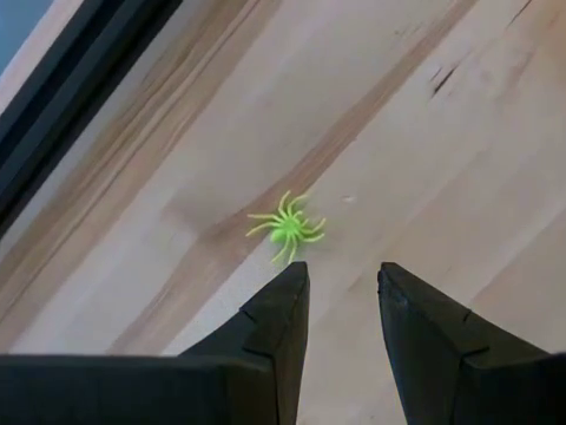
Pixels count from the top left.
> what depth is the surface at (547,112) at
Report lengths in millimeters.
Approximately 150 mm
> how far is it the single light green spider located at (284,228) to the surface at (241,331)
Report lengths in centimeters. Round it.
Approximately 11 cm
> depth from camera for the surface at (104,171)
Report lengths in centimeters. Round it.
Approximately 18 cm
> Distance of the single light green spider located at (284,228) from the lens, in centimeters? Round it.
Approximately 17 cm
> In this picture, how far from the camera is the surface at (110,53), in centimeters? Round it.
Approximately 16 cm
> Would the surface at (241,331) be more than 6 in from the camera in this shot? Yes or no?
No
